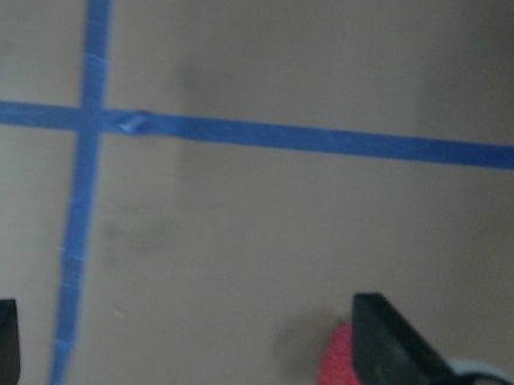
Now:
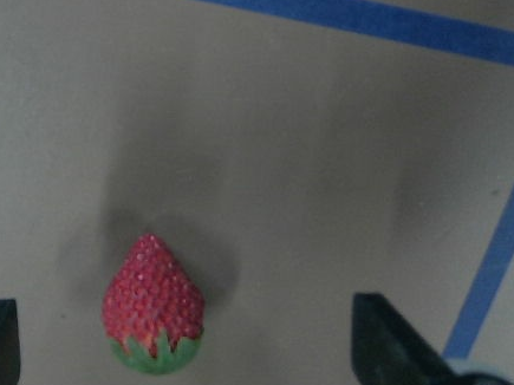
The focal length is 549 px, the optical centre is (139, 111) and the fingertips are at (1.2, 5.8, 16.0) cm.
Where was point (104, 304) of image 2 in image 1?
[317, 379]
